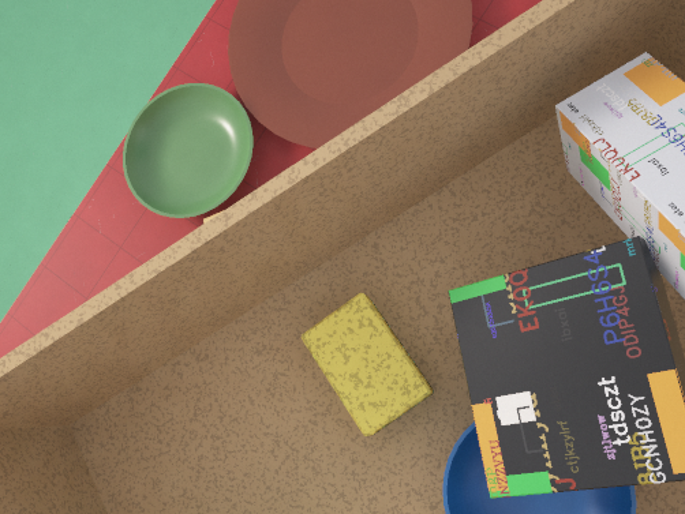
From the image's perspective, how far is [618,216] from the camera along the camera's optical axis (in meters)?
0.432

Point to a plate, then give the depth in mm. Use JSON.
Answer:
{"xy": [343, 36], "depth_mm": 602}

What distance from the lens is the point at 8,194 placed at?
175.7cm

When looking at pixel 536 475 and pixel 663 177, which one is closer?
pixel 663 177

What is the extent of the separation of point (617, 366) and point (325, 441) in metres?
0.241

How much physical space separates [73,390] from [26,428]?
0.200 feet

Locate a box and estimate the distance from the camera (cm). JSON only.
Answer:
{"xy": [684, 195], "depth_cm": 36.3}

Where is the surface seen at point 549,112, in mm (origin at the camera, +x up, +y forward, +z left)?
(114, 530, -163)

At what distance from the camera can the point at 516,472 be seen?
0.421 meters

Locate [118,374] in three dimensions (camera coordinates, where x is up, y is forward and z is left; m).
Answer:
(-0.095, 0.538, 0.182)

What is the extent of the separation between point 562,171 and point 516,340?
17.2cm

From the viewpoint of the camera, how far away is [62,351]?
439 millimetres

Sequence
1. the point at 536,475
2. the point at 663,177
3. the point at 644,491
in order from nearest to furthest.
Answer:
the point at 663,177 → the point at 536,475 → the point at 644,491

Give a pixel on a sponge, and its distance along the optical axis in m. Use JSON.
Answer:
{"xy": [366, 364], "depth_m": 0.511}

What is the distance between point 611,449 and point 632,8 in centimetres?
28.0

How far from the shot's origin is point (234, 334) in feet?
1.873

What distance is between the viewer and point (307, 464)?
1.753 feet

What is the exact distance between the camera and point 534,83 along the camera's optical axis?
1.519ft

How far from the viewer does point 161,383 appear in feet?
1.894
